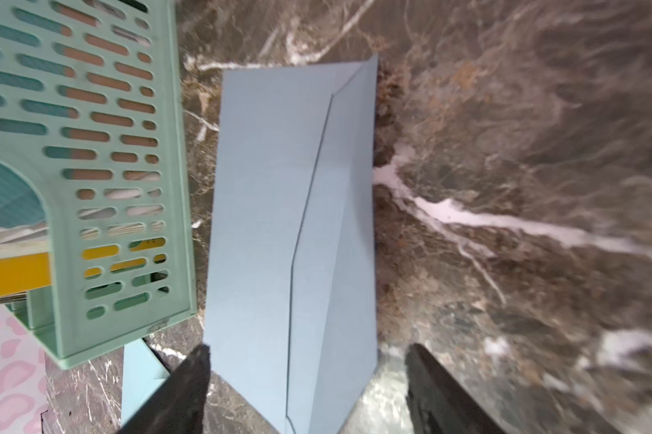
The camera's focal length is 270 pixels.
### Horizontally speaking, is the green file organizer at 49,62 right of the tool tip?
no

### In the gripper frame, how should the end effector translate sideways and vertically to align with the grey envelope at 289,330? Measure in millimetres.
You'd move 12 mm left and 57 mm down.

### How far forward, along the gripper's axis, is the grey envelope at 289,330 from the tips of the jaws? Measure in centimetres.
6.0 cm ahead.

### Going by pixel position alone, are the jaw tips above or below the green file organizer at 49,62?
In the shot, the jaw tips are below the green file organizer at 49,62.

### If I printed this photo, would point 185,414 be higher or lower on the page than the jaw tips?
In the photo, point 185,414 appears lower than the jaw tips.

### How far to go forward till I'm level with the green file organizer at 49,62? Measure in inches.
Around 4.8 in forward.

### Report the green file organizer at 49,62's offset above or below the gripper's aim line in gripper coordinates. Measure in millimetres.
The gripper should go 86 mm up.

